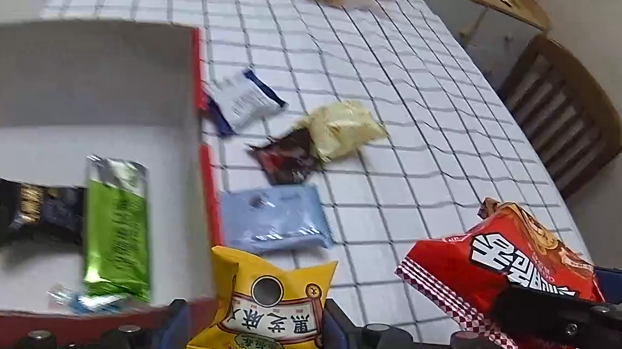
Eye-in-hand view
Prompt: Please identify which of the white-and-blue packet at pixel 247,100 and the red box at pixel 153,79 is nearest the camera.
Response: The red box.

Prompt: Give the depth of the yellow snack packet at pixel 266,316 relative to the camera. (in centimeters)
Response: 14.2 cm.

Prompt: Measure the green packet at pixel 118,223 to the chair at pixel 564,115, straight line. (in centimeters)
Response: 123.3 cm.

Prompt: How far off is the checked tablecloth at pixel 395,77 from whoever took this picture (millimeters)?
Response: 505 mm.

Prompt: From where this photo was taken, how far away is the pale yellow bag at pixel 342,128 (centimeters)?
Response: 35.9 cm.

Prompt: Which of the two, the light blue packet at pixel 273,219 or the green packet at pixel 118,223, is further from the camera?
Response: The light blue packet.

